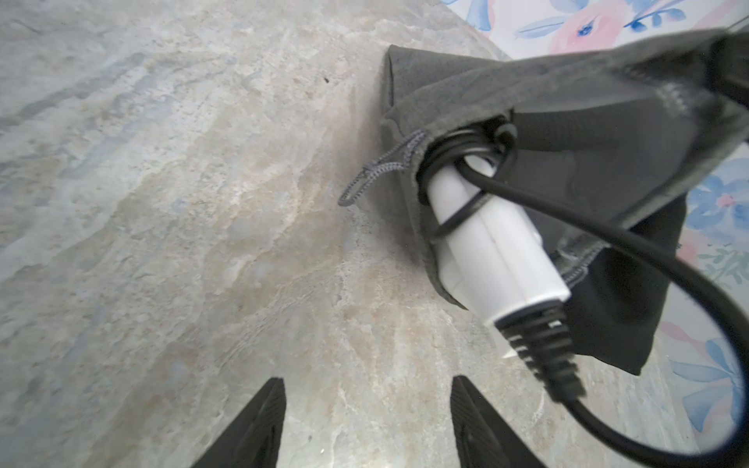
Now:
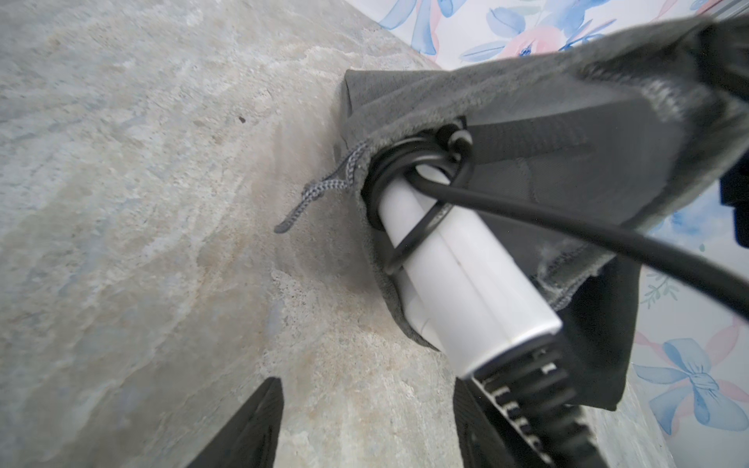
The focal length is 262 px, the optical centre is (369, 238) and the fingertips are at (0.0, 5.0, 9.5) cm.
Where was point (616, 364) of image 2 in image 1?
[643, 319]
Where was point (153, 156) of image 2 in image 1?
[267, 103]
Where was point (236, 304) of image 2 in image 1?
[323, 222]
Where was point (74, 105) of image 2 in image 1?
[218, 60]
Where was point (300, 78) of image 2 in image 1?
[370, 48]
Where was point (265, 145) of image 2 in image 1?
[343, 103]
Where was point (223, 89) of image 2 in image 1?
[312, 53]
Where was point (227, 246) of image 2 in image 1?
[317, 178]
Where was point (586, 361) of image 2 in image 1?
[613, 316]
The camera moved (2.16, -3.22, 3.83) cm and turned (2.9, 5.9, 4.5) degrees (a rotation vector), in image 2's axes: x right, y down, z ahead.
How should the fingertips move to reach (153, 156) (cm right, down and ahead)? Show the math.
Match in image 1: (267, 103)
Lens distortion: small
Without the rotation = (267, 103) rotated by (-2.9, -5.9, -4.5) degrees = (227, 123)
Shift in x = 227 - 153 = 74 px
Pixels from centre = 227 - 369 = -142 px
Depth = (focal length * move right - pixels from centre * move ahead) / shift = (262 * 2.16 - (-142) * 3.83) / 74 = (565.92 - (-543.86)) / 74 = 1109.78 / 74 = 15.0 cm
Right of the camera ~ -12.4 cm
Down from the camera ~ -4.4 cm
Offset = (right, down, depth) - fingertips = (-12.4, -4.4, 15.0) - (0.0, 5.0, 9.5) = (-12.4, -9.4, 5.5) cm
If I closed now, would that point be between the fingertips? no
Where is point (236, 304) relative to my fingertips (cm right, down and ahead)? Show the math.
Match in image 1: (323, 222)
Lens distortion: small, but non-square pixels can throw off triangulation
Estimated depth ~ 14.5 cm
Right of the camera ~ -7.3 cm
Down from the camera ~ 3.4 cm
Offset = (right, down, depth) - fingertips = (-7.3, 3.4, 14.5) - (0.0, 5.0, 9.5) = (-7.3, -1.6, 5.0) cm
If I closed now, would that point be between the fingertips? no
